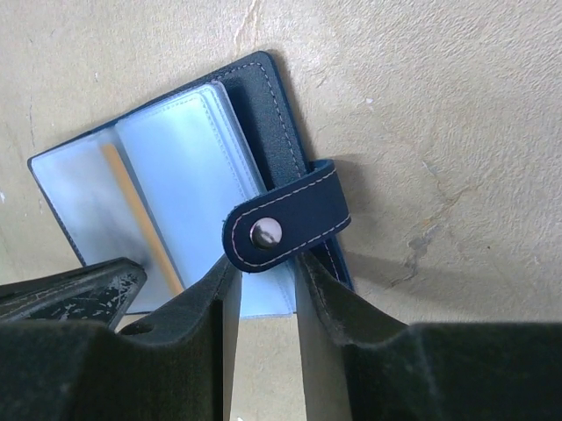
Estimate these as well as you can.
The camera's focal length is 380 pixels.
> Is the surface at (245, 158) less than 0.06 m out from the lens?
no
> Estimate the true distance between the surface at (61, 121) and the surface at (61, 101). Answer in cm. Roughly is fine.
1 cm
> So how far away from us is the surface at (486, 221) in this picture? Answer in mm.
118 mm
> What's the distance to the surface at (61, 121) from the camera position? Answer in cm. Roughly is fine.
19 cm
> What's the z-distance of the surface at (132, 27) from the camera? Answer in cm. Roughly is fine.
15 cm
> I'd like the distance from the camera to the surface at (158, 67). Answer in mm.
149 mm
